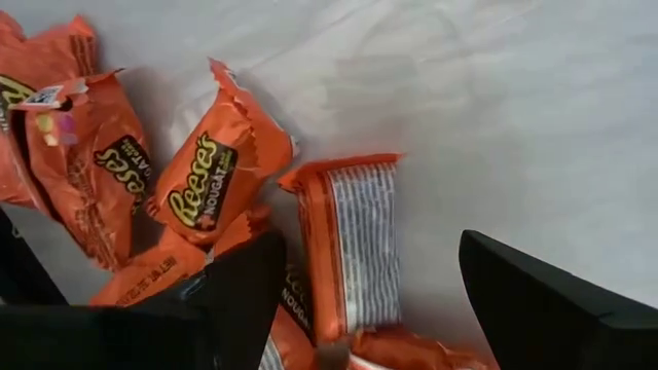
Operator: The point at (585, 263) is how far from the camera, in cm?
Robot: 12.0
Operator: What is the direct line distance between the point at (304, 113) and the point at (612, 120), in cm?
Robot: 10.0
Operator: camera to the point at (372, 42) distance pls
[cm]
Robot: 10.7
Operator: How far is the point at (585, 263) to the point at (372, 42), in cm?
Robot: 10.9
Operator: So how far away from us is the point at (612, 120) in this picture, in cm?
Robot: 10.6
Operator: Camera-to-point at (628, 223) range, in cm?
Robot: 11.4
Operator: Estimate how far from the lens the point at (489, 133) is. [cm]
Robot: 11.1
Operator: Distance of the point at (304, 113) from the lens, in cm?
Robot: 11.5
